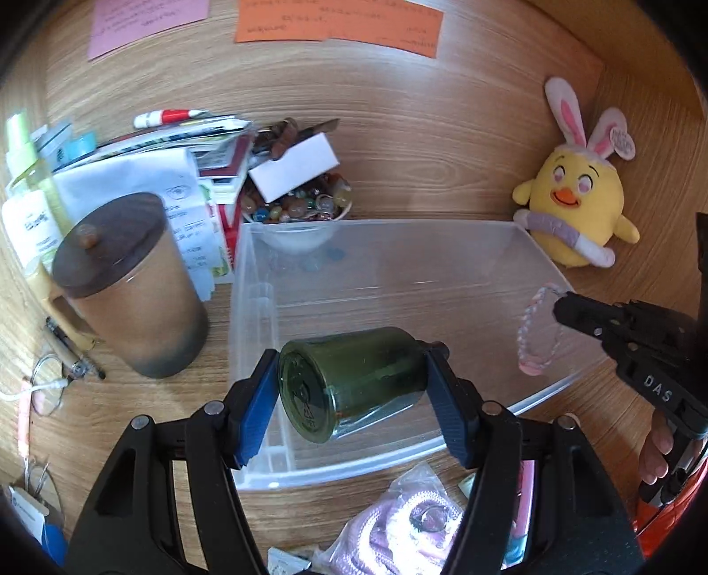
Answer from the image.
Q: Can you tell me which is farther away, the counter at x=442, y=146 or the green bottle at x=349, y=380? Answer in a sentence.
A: Of the counter at x=442, y=146 and the green bottle at x=349, y=380, the one with the larger depth is the counter.
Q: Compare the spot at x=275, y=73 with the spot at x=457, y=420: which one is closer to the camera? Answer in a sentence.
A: Between the spot at x=275, y=73 and the spot at x=457, y=420, the one more in the foreground is the spot at x=457, y=420.
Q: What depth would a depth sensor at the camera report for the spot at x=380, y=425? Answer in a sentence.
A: The range from the camera to the spot at x=380, y=425 is 170mm.
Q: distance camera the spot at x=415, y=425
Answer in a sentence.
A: The camera sees the spot at x=415, y=425 at a depth of 171mm.
